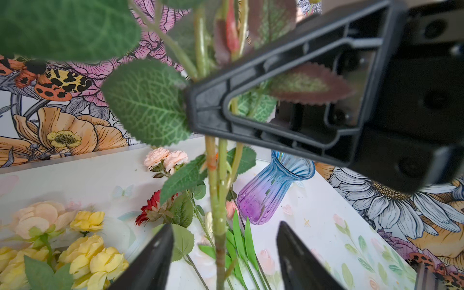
**Which direction, left or right as seen by the camera, moves the red flower at [153, 212] horizontally farther from the vase?**
Left

**Which way does the pale peach-pink flower at [160, 153] slide in the picture if it's pulled toward the vase, right or left?**
Right

**Which side of the pale peach-pink flower at [160, 153] is its far side from the gripper, right or left, as the camera sees it?**
Left

